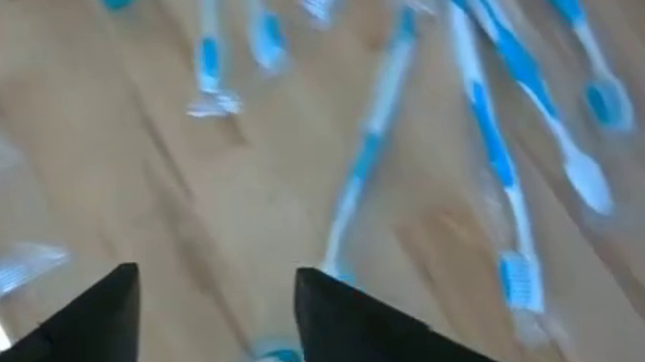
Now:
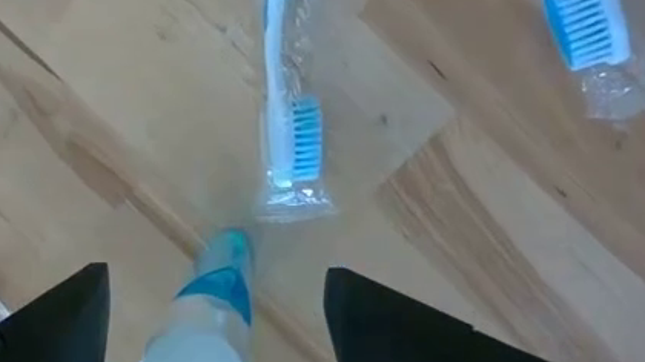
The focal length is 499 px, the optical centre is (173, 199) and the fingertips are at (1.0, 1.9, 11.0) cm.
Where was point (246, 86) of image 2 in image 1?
[313, 255]
